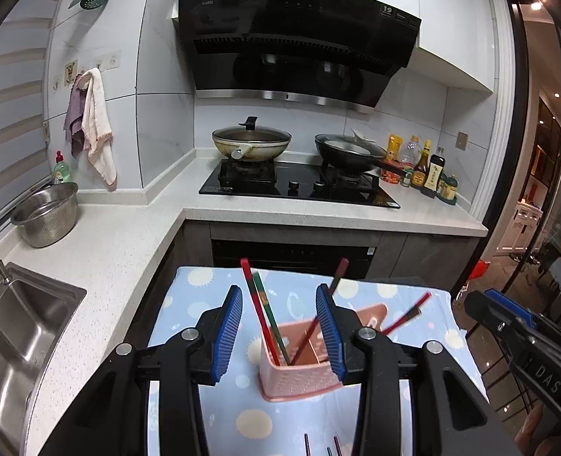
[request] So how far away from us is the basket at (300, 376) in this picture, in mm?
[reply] About 240 millimetres
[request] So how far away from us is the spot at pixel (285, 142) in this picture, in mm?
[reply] About 843 millimetres
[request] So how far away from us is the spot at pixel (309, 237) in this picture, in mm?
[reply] About 760 millimetres
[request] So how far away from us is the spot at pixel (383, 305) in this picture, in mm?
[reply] About 307 millimetres
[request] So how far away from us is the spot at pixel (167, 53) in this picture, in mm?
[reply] About 580 millimetres
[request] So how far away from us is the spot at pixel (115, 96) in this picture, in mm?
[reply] About 471 millimetres
